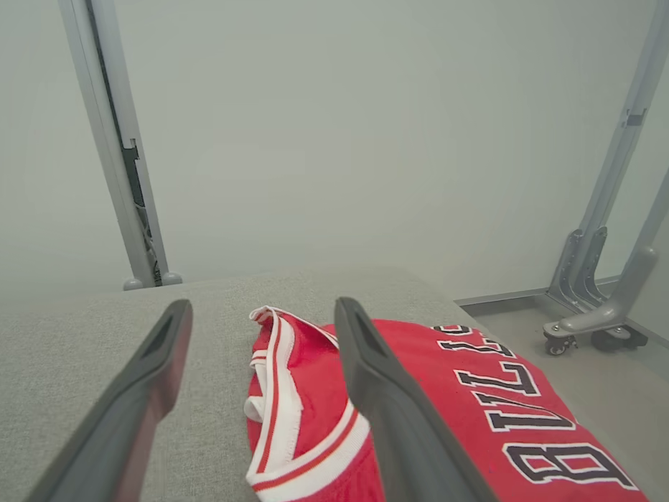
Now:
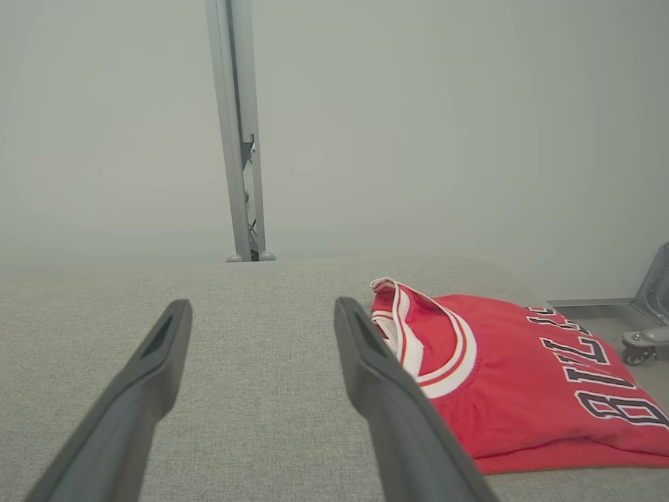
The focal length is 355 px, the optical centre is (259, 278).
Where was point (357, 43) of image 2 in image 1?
[240, 33]
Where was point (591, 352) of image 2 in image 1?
[516, 382]
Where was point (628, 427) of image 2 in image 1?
[573, 490]
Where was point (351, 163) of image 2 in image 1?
[252, 168]
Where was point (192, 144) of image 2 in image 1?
[62, 154]
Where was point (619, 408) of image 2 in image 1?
[559, 461]
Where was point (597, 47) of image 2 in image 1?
[490, 35]
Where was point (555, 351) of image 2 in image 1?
[473, 388]
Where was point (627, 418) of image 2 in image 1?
[570, 475]
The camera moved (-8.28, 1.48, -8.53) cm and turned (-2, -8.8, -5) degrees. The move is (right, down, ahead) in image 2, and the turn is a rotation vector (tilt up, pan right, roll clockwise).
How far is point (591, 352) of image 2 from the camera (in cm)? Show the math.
In image 1: (516, 382)
Lens distortion: too large to triangulate
Depth by eye ≈ 29.1 cm
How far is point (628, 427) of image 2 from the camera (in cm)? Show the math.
In image 1: (573, 490)
Lens distortion: too large to triangulate
Depth by eye ≈ 23.7 cm
